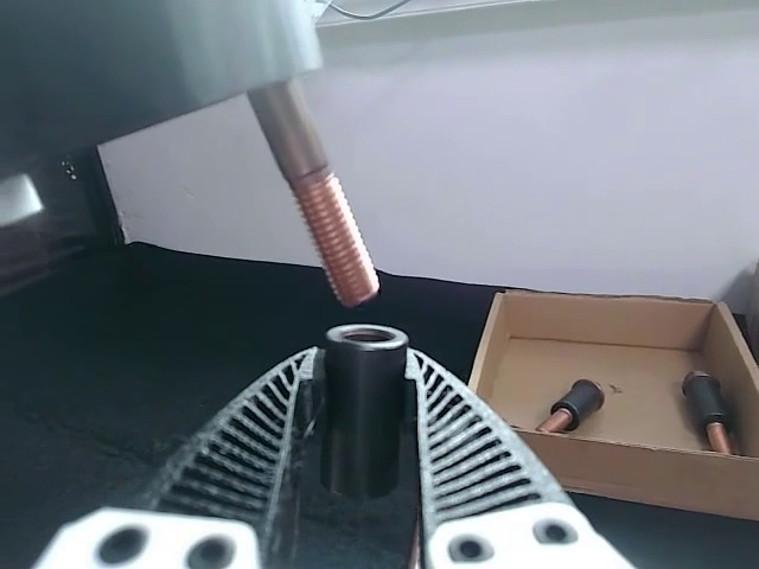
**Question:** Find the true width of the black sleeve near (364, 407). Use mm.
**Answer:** 19

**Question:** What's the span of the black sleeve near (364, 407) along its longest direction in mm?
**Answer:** 41

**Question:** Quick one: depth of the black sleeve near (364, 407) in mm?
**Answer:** 124

